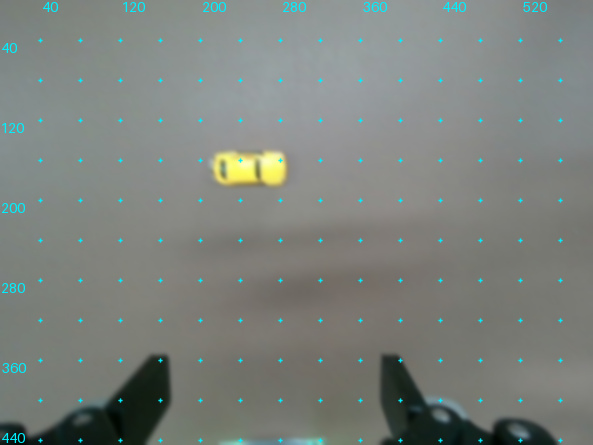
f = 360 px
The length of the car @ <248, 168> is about 11.2 centimeters.
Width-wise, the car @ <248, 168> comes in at 4.3 centimeters.
